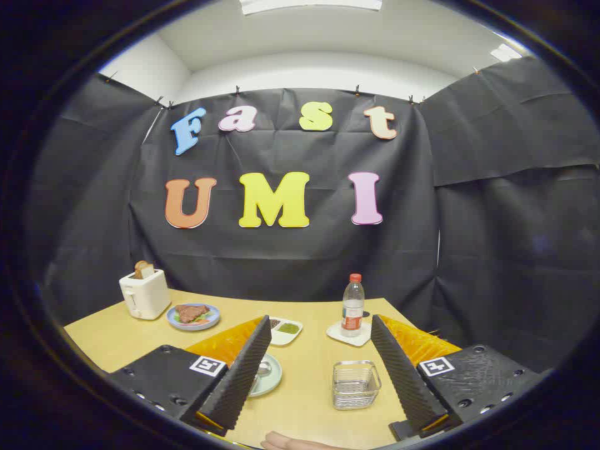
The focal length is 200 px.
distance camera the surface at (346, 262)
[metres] About 0.983 metres.
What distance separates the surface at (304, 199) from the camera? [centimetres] About 100.5 centimetres.
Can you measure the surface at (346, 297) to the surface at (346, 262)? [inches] About 19.2 inches.
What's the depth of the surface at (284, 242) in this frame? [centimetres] About 98.6 centimetres.
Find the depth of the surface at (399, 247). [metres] About 0.959 metres.
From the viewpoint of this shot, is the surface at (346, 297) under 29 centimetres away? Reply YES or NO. NO.
